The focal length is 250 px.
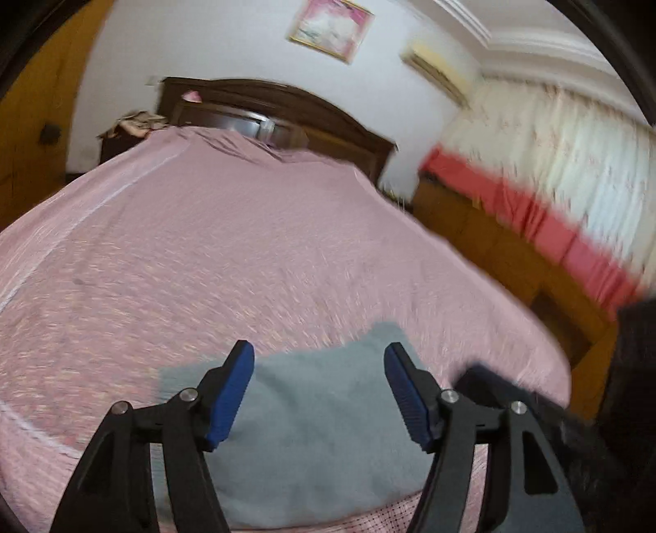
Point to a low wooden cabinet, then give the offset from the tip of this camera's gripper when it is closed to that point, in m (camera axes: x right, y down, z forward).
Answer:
(492, 246), offset (1.388, -0.285, 1.521)

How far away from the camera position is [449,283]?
0.655 meters

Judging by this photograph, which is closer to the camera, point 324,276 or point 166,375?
point 166,375

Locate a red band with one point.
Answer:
(535, 220)

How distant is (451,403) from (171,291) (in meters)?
0.334

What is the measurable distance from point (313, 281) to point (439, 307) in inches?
11.47

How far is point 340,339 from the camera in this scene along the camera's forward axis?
0.342 m

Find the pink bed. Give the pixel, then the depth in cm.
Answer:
(230, 254), 42.2 cm

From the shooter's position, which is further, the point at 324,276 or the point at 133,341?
the point at 324,276

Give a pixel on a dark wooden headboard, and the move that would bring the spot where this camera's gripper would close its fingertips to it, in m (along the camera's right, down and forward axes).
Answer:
(287, 115), offset (-0.274, -1.475, 1.758)

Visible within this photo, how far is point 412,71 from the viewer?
1.770 metres

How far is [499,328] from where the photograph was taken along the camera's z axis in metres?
0.538

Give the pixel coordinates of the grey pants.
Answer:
(320, 435)

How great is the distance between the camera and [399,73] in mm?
1780

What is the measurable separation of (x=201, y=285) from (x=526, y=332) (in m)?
0.877

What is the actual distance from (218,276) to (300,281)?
0.140 m

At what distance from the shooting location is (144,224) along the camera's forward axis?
396 millimetres

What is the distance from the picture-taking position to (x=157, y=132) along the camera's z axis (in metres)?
1.288

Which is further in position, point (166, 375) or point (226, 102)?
point (226, 102)

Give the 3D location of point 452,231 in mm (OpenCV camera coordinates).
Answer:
(1205, -415, 2015)

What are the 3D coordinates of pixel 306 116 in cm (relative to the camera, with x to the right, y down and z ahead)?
(-10.5, -145.4, 193.0)

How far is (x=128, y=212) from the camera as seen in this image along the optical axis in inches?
16.01
